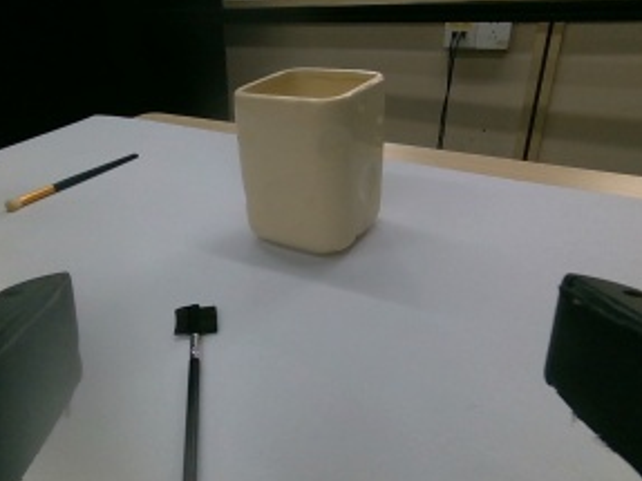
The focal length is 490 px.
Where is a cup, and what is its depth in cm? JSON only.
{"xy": [312, 157], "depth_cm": 29.8}
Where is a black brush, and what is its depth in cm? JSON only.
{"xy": [191, 415], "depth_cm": 22.8}
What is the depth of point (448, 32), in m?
1.36
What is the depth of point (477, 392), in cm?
22.8
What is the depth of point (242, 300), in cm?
30.7
